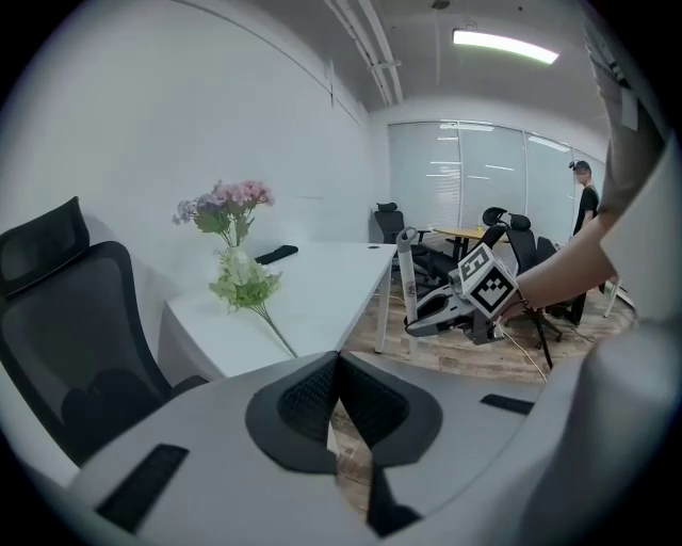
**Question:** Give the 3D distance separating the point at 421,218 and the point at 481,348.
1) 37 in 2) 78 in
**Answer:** 2

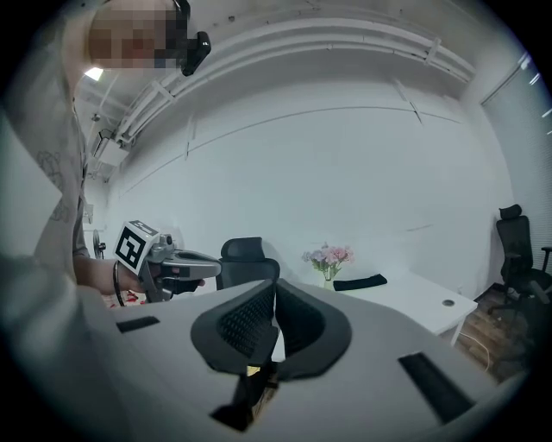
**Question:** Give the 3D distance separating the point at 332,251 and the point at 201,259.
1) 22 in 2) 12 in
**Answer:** 1

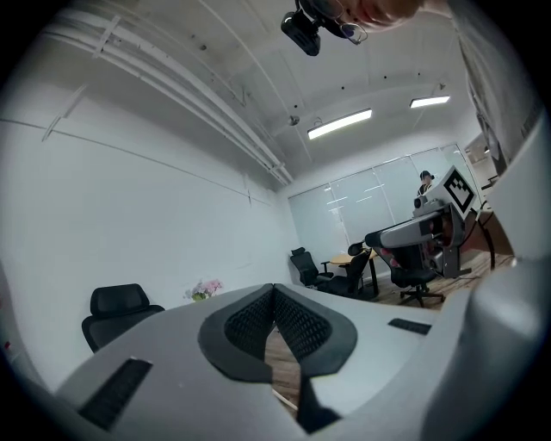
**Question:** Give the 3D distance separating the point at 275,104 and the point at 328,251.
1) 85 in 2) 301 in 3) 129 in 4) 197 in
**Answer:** 3

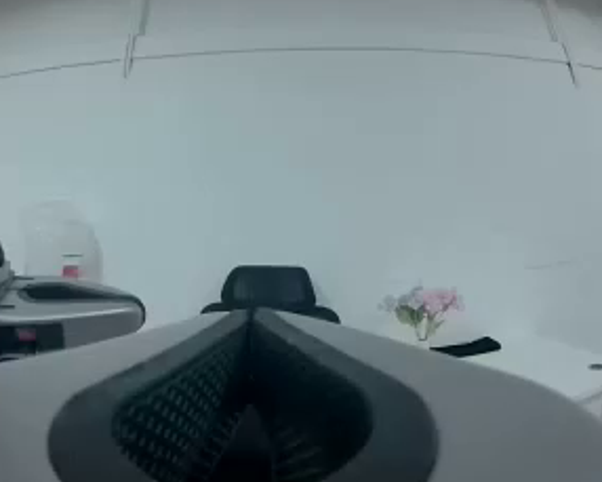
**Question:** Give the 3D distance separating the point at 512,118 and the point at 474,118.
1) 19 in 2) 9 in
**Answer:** 2

